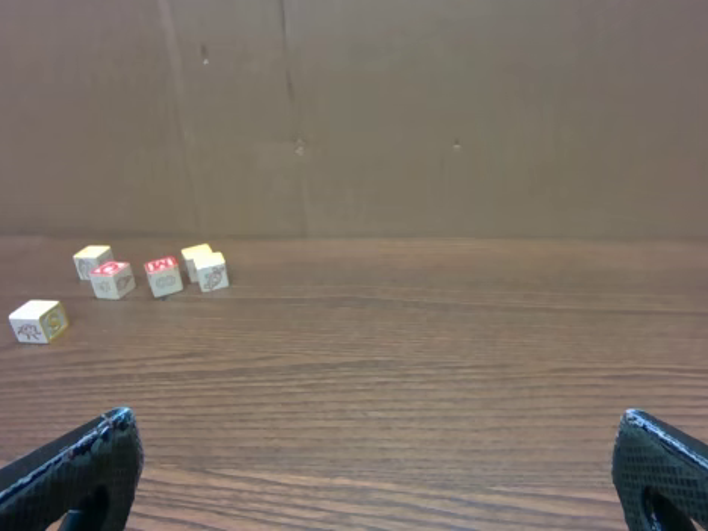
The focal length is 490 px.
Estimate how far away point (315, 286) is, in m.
0.53
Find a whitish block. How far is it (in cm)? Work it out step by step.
Position in the image: (40, 319)
Edge pixels: (29, 301), (49, 341)
Apparent size = sqrt((49 - 29)^2 + (341 - 301)^2) = 45 px
Actual size: about 4.3 cm
Depth = focal length * actual size / apparent size = 490 * 4.3 / 45 = 46.8 cm
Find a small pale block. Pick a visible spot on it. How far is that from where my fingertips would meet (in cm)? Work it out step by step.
Where the fingertips would meet: pixel (372, 436), depth: about 9.5 cm
Small pale block: pixel (94, 256), depth: about 55.0 cm
Forward = object depth - fingertip depth = 55.0 - 9.5 = 45.5 cm
Right of the fingertips: about -31.5 cm
Down from the fingertips: about -3.5 cm
Straight-line distance = sqrt(forward^2 + right^2 + down^2) = sqrt(45.5^2 + (-31.5)^2 + (-3.5)^2) = 55.5 cm
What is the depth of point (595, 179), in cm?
57.5
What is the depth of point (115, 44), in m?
0.58
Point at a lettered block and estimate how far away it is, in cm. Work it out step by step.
Position in the image: (161, 268)
Edge pixels: (159, 259), (169, 294)
Apparent size = sqrt((169 - 159)^2 + (294 - 259)^2) = 36 px
Actual size: about 3.9 cm
Depth = focal length * actual size / apparent size = 490 * 3.9 / 36 = 53.1 cm
